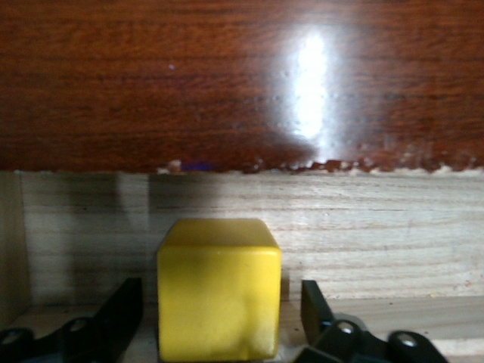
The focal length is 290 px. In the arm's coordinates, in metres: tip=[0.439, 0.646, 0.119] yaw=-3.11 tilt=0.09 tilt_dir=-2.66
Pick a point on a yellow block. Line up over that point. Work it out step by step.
Yellow block: at (218, 291)
Going straight down, the gripper lands at: (224, 289)
Error right in the image ≈ -0.003 m
Error up in the image ≈ 0.020 m
Image right, in the arm's axes = (cos(yaw), sin(yaw)) = (cos(-3.11), sin(-3.11)) = (-1.000, -0.032)
Image up, in the arm's axes = (-sin(yaw), cos(yaw)) = (0.032, -1.000)
Move = error right * image right + error up * image up = -0.003 * (-1.000, -0.032) + 0.020 * (0.032, -1.000) = (0.004, -0.020) m
New position = tip + move = (0.439, 0.646) + (0.004, -0.020) = (0.443, 0.626) m
Length of the move = sqrt(0.004^2 + (-0.020)^2) = 0.02040 m
Lined up to begin with (within 0.02 m)? 0.02040 >= 0.02, so no
